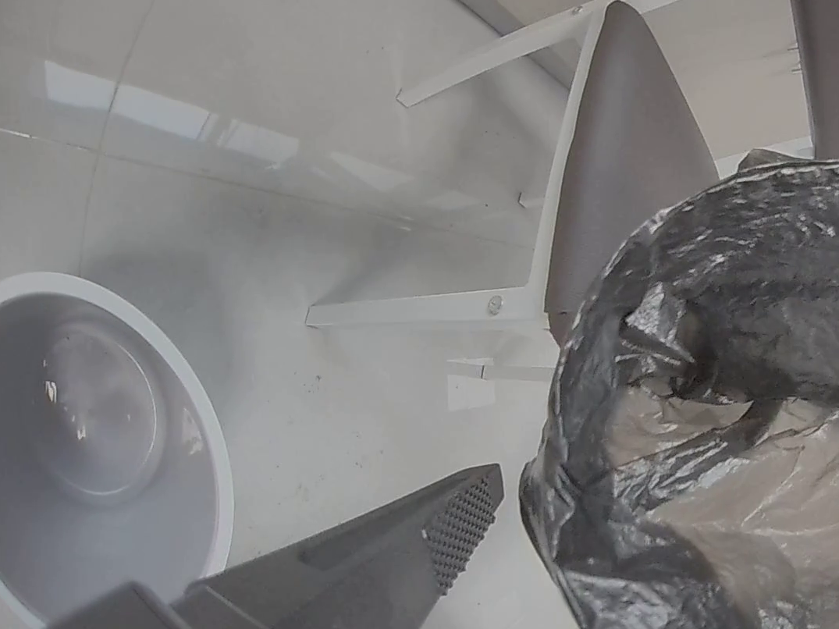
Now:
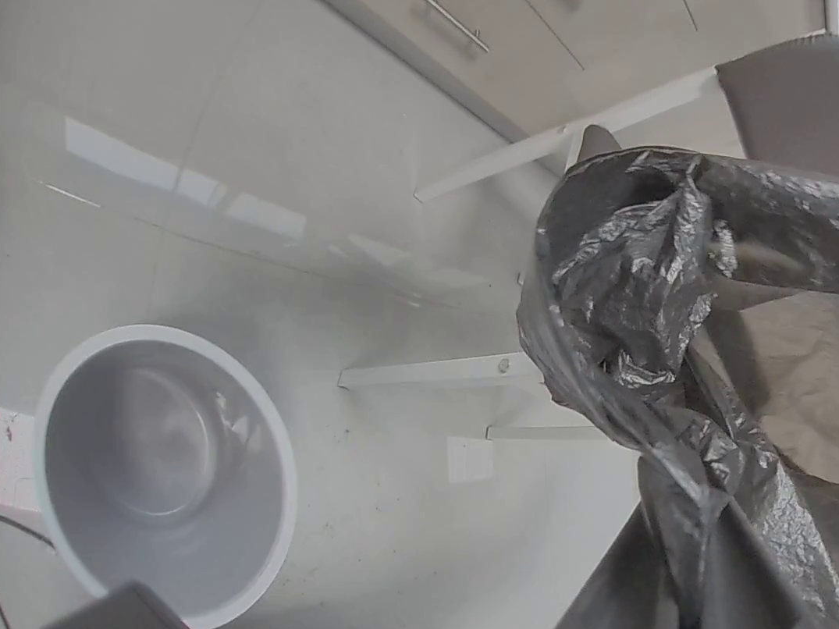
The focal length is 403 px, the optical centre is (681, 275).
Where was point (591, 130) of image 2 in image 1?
[615, 8]
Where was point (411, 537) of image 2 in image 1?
[399, 492]
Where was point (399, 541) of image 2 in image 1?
[386, 498]
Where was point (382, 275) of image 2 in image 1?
[358, 192]
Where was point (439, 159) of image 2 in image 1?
[428, 59]
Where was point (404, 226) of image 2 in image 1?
[385, 136]
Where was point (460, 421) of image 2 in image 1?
[451, 360]
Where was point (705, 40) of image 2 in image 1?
out of view
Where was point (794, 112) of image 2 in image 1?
out of view
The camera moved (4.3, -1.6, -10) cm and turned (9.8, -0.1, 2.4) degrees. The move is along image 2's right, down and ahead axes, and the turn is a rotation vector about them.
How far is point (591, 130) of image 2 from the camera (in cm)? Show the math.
Same point in image 1: (615, 8)
Lens distortion: too large to triangulate
Depth by eye ~ 51.7 cm
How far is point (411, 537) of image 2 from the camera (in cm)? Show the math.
Same point in image 1: (399, 492)
Lens distortion: too large to triangulate
Depth by eye ~ 53.2 cm
